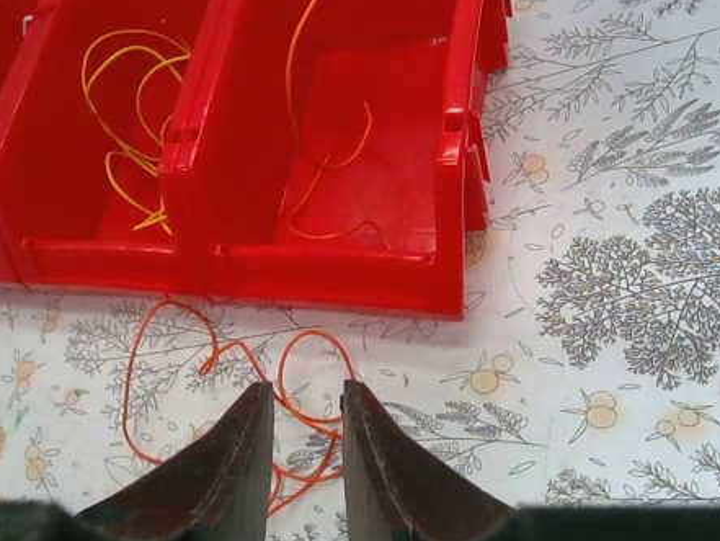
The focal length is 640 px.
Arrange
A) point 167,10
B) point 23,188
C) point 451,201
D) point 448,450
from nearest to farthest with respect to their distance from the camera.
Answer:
point 451,201, point 448,450, point 23,188, point 167,10

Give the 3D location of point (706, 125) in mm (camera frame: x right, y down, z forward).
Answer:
(150, -62, 293)

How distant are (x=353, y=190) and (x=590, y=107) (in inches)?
4.65

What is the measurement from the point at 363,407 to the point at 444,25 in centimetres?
27.3

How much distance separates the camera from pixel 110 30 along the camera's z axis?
0.38 meters

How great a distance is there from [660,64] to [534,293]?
0.12 meters

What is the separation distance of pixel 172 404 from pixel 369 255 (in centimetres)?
13.4

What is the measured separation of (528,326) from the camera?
0.917ft

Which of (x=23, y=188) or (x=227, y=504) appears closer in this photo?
(x=227, y=504)

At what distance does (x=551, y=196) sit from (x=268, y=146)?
138mm

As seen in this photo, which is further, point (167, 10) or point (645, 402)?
point (167, 10)

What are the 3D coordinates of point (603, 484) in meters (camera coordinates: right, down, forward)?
(0.093, 0.082, 0.246)

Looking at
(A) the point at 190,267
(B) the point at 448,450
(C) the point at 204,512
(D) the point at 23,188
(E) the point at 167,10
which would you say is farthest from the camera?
(E) the point at 167,10

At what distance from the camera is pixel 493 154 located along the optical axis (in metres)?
0.32

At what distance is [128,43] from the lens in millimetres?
387

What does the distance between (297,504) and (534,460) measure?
0.10m

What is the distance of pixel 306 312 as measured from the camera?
0.32m

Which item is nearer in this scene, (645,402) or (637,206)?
(645,402)

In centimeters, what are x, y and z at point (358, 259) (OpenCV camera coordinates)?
(-0.1, -0.4, 26.7)

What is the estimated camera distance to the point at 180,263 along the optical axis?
0.30 meters

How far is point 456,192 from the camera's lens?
9.34 inches

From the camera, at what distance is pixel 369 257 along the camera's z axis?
0.27 meters

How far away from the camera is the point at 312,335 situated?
309 millimetres
